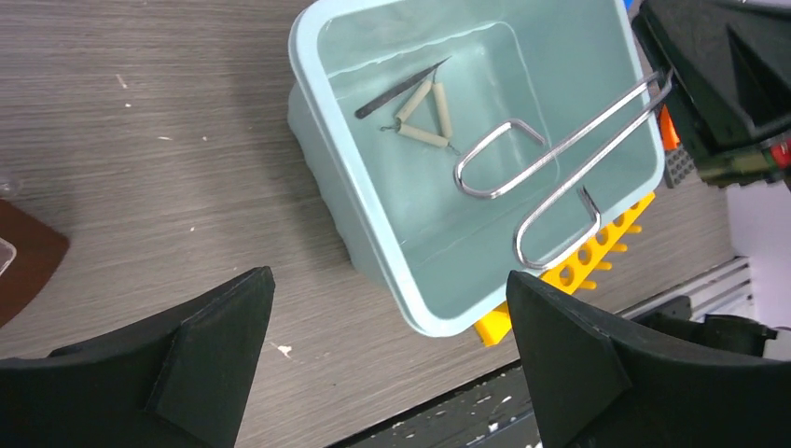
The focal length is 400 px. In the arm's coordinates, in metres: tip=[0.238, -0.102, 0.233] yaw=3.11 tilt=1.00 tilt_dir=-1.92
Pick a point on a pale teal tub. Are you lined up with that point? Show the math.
Pale teal tub: pixel (542, 65)
Where the gripper would land if lowered straight down: (276, 258)
Gap right in the image ≈ 0.248 m
Gap up in the image ≈ 0.194 m
Image right, in the arm's axes = (cos(yaw), sin(yaw)) = (cos(3.11), sin(3.11)) = (-1.000, 0.032)
Image up, in the arm's axes = (-sin(yaw), cos(yaw)) = (-0.032, -1.000)
Move = gap right · image right + gap up · image up = 0.248 · (-1.000, 0.032) + 0.194 · (-0.032, -1.000) = (-0.254, -0.186) m
Goal = tip + move = (0.238, -0.102) + (-0.254, -0.186) = (-0.016, -0.288) m
Length of the move = √((-0.254)² + (-0.186)²) = 0.315 m
Lined up (within 0.02 m)? 0.315 ≥ 0.02, so no
